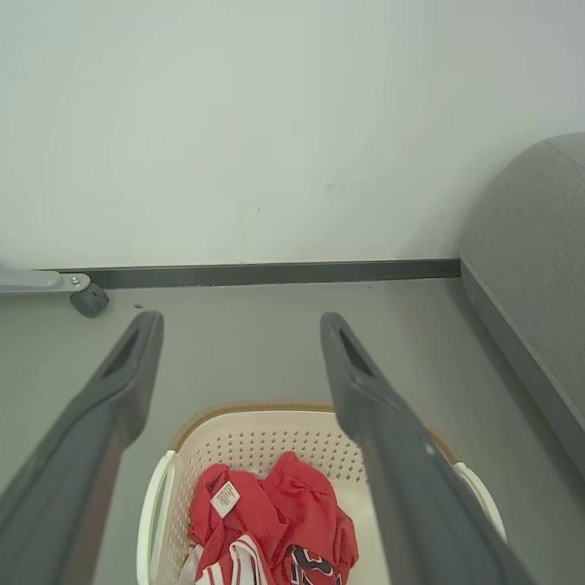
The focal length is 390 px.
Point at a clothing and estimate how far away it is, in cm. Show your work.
Location: (288, 522)
Opposite edges: (191, 518), (349, 518)
Size in pixels = 349 − 191 = 158 px
Physical size ≈ 18.2 cm
Depth = focal length × physical size ÷ size in pixels = 390 × 18.2 ÷ 158 = 44.9 cm
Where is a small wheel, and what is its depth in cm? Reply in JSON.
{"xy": [90, 299], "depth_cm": 67.5}
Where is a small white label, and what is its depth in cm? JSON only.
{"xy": [227, 496], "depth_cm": 44.9}
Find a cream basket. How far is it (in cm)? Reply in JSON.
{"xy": [238, 435], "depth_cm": 44.5}
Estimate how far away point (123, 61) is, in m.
0.498
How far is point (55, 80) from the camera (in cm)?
50.5
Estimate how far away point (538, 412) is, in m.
0.586
